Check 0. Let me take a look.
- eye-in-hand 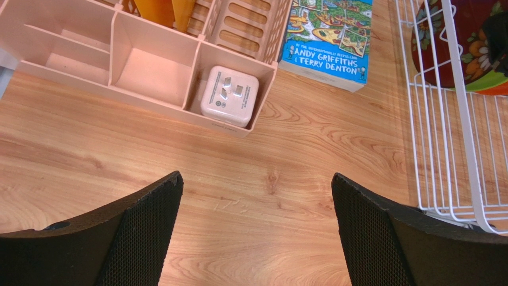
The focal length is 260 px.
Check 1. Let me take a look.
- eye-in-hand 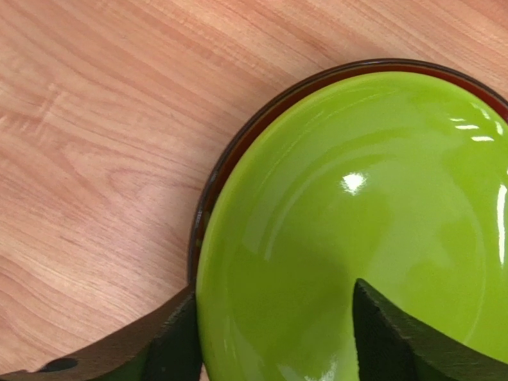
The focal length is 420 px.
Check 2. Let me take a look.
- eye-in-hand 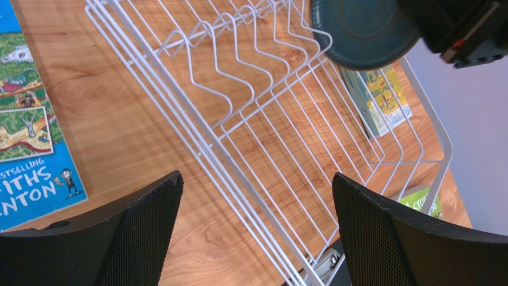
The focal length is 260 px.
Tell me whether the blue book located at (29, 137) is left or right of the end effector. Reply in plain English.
To grasp the blue book located at (29, 137), the jaws have to slide left.
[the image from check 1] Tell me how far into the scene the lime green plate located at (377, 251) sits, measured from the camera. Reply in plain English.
The camera is separated from the lime green plate located at (377, 251) by 15.0 cm.
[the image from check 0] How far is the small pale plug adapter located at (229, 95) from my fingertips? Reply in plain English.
The separation between the fingertips and the small pale plug adapter located at (229, 95) measures 15.6 cm.
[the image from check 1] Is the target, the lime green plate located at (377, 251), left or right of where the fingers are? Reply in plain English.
Measured against the claw, the lime green plate located at (377, 251) lies right.
